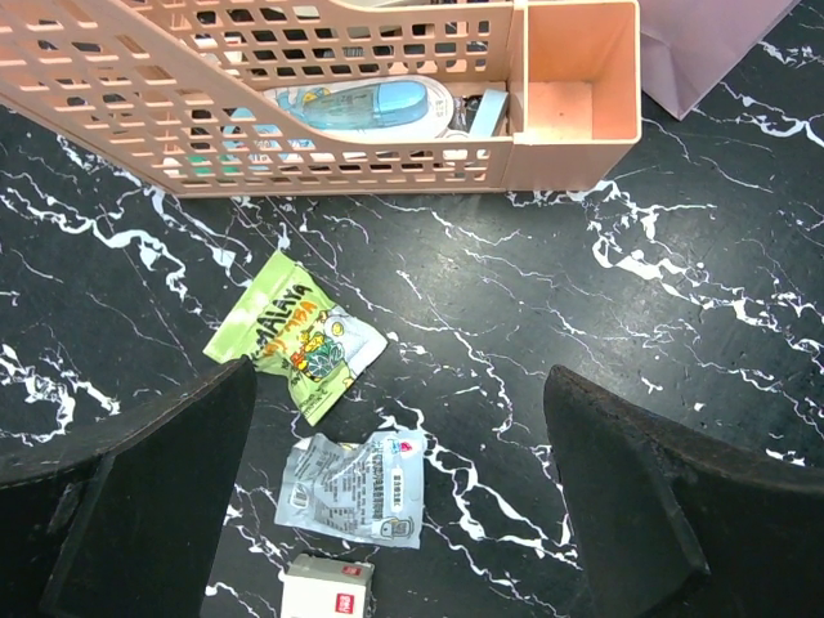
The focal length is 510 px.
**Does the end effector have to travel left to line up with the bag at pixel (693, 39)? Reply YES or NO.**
NO

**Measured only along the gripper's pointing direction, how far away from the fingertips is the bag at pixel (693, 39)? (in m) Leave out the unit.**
0.238

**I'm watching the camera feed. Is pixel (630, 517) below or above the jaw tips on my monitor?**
below

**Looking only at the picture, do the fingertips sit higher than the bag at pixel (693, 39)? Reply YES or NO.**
NO

